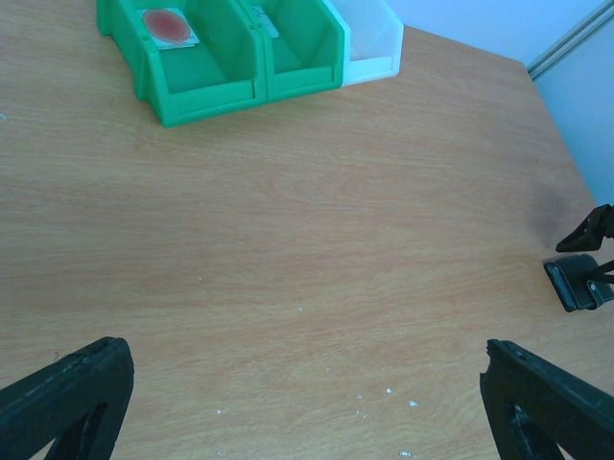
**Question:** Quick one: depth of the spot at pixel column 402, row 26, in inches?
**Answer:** 20.4

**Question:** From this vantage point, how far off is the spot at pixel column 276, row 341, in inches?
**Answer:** 13.4

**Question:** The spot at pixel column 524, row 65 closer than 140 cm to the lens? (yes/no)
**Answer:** Yes

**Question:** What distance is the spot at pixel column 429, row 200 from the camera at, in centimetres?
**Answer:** 50.6

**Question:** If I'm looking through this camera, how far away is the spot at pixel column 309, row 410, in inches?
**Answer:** 12.9

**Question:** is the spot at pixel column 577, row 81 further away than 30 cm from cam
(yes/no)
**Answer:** Yes

